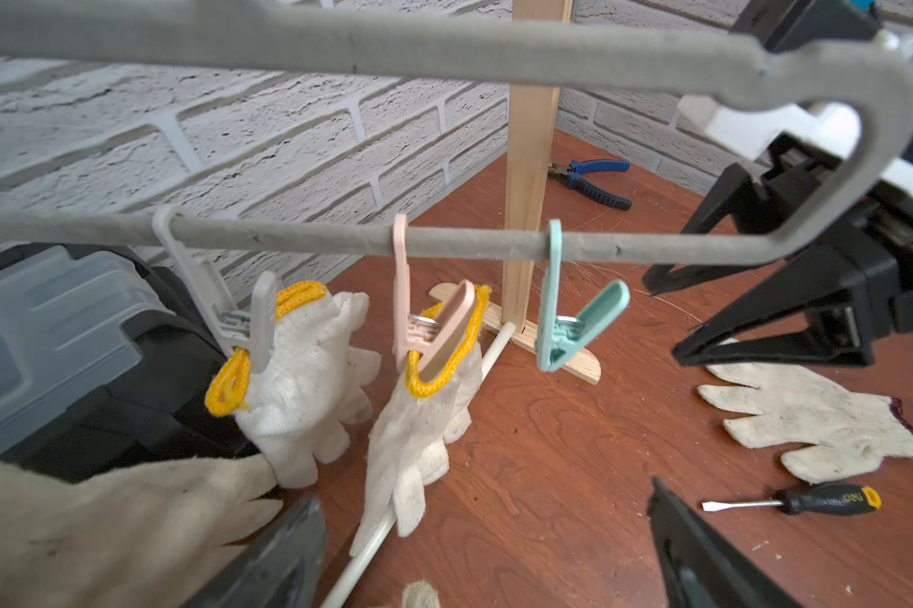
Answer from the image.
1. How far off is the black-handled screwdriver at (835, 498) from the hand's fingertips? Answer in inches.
16.0 in
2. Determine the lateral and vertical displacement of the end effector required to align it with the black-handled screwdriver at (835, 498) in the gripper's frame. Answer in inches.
right by 12.5 in, down by 8.1 in
